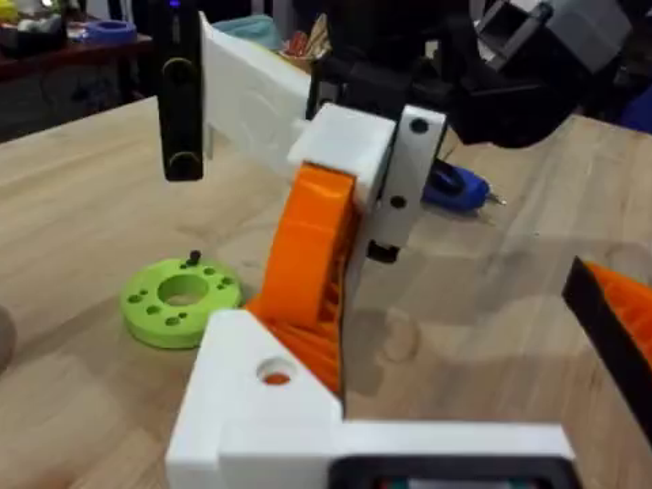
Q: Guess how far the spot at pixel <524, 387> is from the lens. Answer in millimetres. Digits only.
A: 354
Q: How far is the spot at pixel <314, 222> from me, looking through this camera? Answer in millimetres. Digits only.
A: 152
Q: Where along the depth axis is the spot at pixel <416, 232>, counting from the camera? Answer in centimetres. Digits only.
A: 50.7
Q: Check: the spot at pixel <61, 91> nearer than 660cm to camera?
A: Yes
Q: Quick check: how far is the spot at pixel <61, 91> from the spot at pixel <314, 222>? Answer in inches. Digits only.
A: 119.7
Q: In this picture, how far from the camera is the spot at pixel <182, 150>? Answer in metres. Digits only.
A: 0.319
